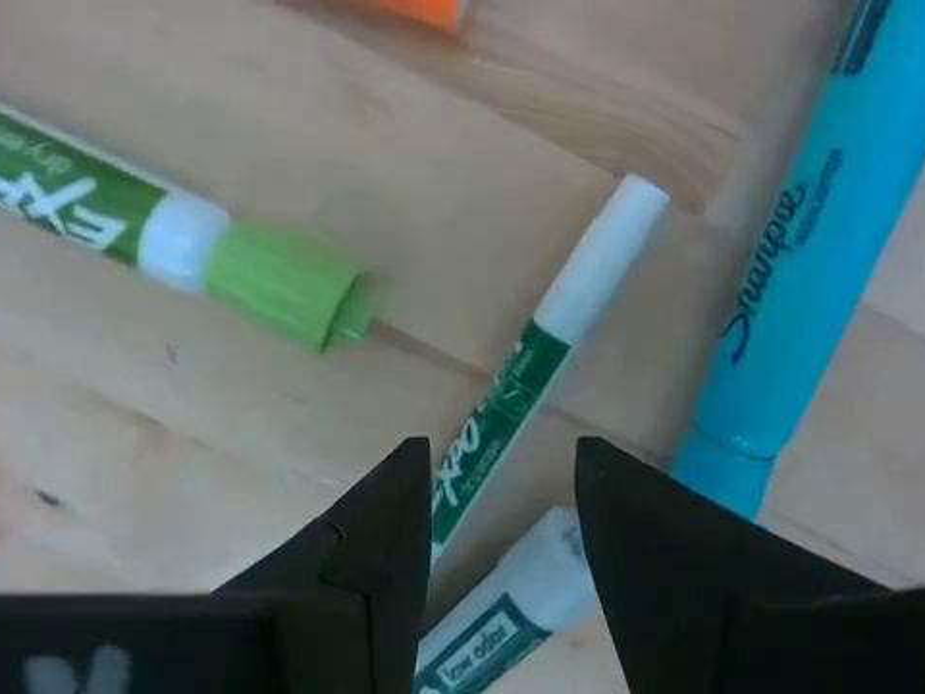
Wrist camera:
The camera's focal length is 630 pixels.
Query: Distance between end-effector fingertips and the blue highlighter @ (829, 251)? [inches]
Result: About 2.4 in.
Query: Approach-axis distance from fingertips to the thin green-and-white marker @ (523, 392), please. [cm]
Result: About 0.9 cm.
